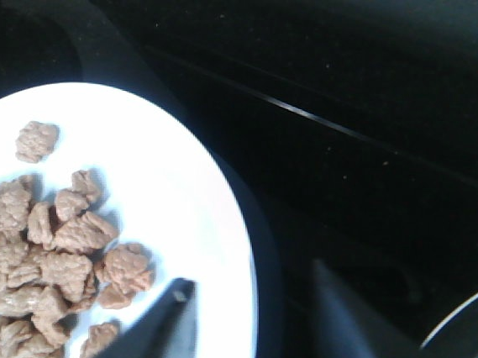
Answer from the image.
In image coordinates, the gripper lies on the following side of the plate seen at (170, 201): right.
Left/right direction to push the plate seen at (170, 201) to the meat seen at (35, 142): left.
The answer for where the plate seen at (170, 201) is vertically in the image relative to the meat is down.
